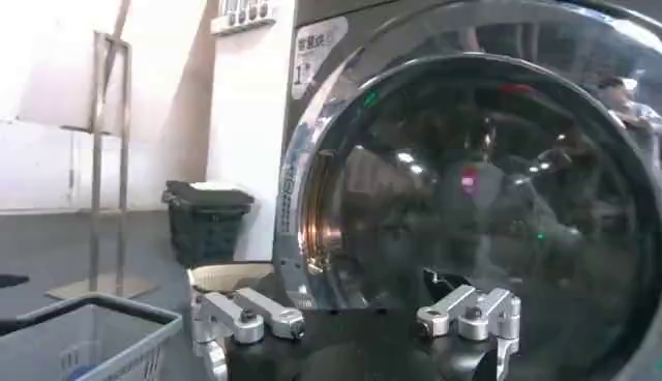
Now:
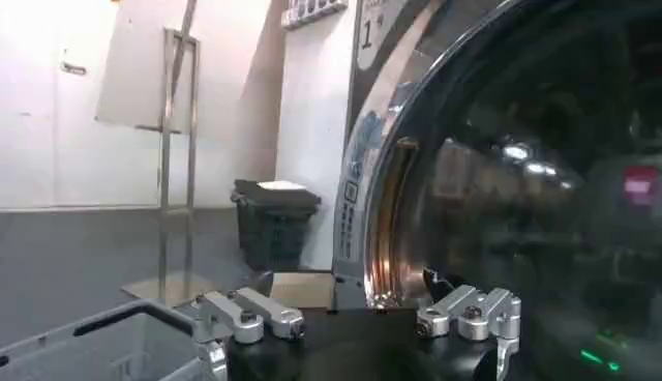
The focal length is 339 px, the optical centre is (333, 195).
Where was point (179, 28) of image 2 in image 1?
[111, 32]
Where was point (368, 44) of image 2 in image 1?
[299, 82]
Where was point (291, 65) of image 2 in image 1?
[221, 69]
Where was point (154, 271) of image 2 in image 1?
[84, 273]
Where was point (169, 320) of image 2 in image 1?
[120, 308]
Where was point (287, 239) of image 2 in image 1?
[220, 236]
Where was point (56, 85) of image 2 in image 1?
out of view
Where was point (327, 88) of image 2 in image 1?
[258, 94]
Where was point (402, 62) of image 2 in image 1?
[322, 102]
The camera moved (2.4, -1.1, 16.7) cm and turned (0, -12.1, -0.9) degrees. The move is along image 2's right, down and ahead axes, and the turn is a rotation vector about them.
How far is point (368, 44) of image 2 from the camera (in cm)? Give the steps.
Same point in image 1: (299, 82)
Lens distortion: small
Corrected for the turn = (299, 82) rotated by (0, 12.1, 0.9) degrees = (373, 82)
Shift in y = 82 - 44 = 38 px
Pixels from centre = 82 - 195 = -113 px
Depth = (focal length * move down - pixels from centre * move ahead) / shift = (339 * (-1.1) - (-113) * 16.7) / 38 = (-372.9 - (-1887.1)) / 38 = 1514.2 / 38 = 39.8 cm
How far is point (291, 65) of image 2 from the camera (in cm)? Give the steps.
Same point in image 1: (221, 69)
Lens distortion: small
Corrected for the turn = (221, 69) rotated by (0, 12.1, 0.9) degrees = (298, 73)
Shift in y = 73 - 65 = 8 px, too small to triangulate
Depth by eye ~ 200.3 cm
